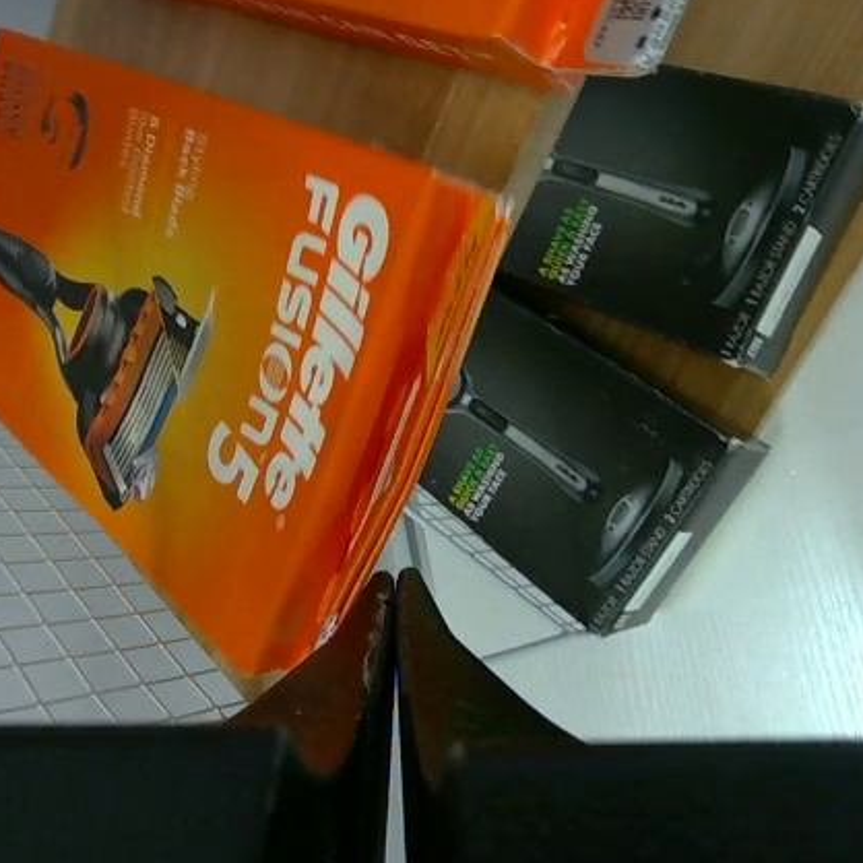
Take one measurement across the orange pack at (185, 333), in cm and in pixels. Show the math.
Actual size ≈ 9.9 cm
Opposite edges: (117, 540), (259, 113)
Size in pixels = sqrt((259 - 117)^2 + (540 - 113)^2) = 450 px
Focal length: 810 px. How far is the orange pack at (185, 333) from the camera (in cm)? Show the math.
Distance = focal length * actual size / size in pixels = 810 * 9.9 / 450 = 17.8 cm
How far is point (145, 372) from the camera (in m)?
0.181
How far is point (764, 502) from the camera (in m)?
0.358
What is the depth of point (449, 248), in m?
0.135
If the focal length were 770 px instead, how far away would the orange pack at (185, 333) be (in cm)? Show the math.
Distance = focal length * actual size / size in pixels = 770 * 9.9 / 450 = 16.9 cm
